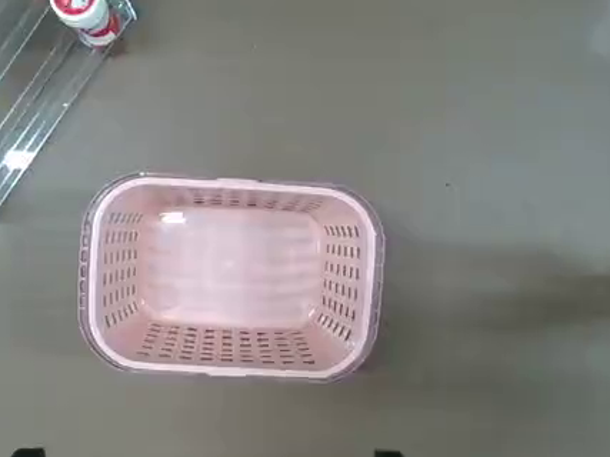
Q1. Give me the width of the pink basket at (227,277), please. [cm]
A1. The pink basket at (227,277): about 19.9 cm.

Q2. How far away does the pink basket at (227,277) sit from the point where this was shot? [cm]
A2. I'd estimate 72.2 cm.

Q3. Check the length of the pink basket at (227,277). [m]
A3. Roughly 0.302 m.

